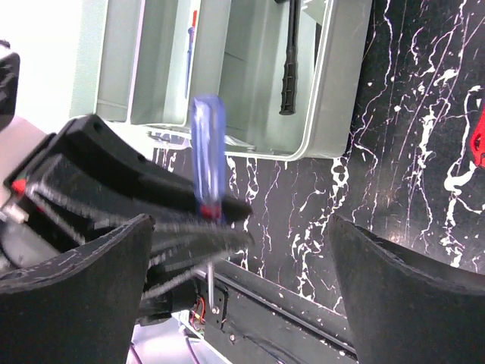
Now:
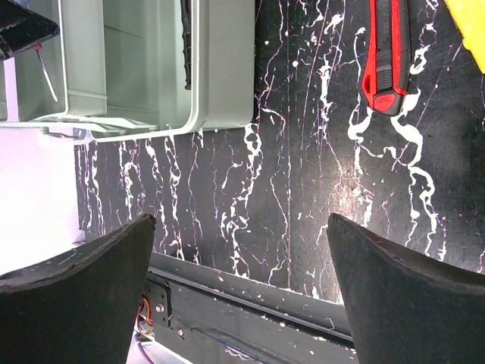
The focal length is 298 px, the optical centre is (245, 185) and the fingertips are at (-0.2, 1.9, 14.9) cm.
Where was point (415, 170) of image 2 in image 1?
out of view
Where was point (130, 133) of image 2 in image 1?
[230, 150]
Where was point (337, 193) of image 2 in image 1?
[423, 239]
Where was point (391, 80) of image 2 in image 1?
out of view
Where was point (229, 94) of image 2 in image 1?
[331, 130]
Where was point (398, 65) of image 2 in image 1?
out of view
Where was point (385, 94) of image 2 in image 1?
out of view
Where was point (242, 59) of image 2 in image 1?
[345, 98]
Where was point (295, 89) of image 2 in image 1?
[393, 132]
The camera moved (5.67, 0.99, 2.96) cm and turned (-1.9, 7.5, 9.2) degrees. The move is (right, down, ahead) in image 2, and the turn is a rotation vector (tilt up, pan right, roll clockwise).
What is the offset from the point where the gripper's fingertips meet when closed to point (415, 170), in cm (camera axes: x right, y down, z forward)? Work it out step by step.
In image 1: out of view, so can't triangulate
Depth by eye ≈ 25.5 cm
Right of the camera ≈ 14.7 cm
Down from the camera ≈ -1.3 cm
Offset = (right, down, depth) - fingertips = (14.7, -1.3, 25.5) - (-0.2, 1.9, 14.9) = (14.9, -3.2, 10.6) cm
Between the fingers? no
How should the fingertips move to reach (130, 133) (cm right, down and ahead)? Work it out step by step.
In image 1: (230, 150)
Lens distortion: small
With the camera's turn undone = (230, 150) rotated by (1.9, -7.5, -9.2) degrees = (184, 145)
Disparity in x = 184 - 130 = 54 px
Pixels from centre = 184 - 245 = -61 px
Depth = (focal length * move right - pixels from centre * move ahead) / disparity = (298 * 5.67 - (-61) * 2.96) / 54 = (1689.66 - (-180.56)) / 54 = 1870.22 / 54 = 34.6 cm
Right of the camera = (x - centre x) * depth / focal length = (130 - 245) * 34.6 / 298 = -13.4 cm
Down from the camera = (y - centre y) * depth / focal length = (133 - 185) * 34.6 / 298 = -6.0 cm
Offset = (right, down, depth) - fingertips = (-13.4, -6.0, 34.6) - (-0.2, 1.9, 14.9) = (-13.2, -7.9, 19.7) cm
Between the fingers? no
